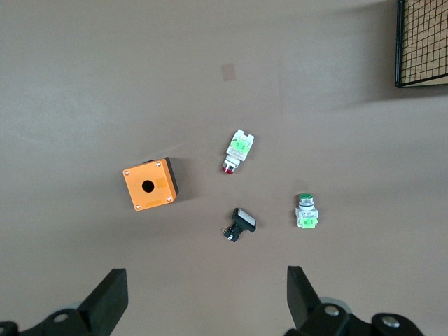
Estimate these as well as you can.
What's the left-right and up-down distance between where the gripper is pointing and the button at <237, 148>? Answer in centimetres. Right: 3.1 cm / up: 7.5 cm
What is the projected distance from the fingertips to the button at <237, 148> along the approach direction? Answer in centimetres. 34.7 cm
